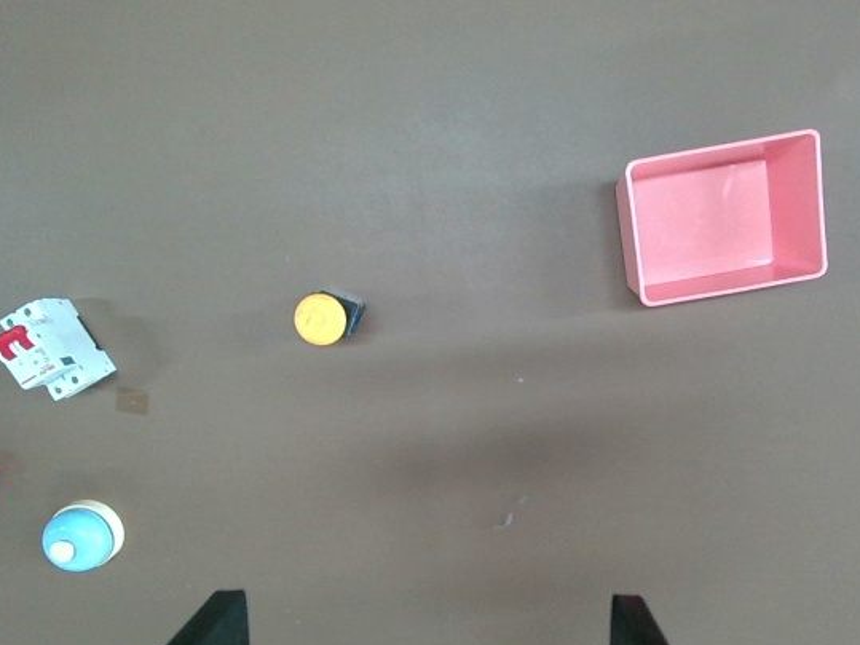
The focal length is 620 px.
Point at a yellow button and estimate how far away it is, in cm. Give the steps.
Pixel: (321, 320)
Edge pixels: (294, 320), (347, 320)
Size in pixels = 347 - 294 = 53 px
Actual size: about 4.0 cm
Depth = focal length * actual size / size in pixels = 620 * 4.0 / 53 = 46.8 cm
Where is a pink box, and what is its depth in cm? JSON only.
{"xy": [721, 219], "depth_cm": 52.7}
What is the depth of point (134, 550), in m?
0.59
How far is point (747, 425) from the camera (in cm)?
56.7
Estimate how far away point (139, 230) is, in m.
0.53
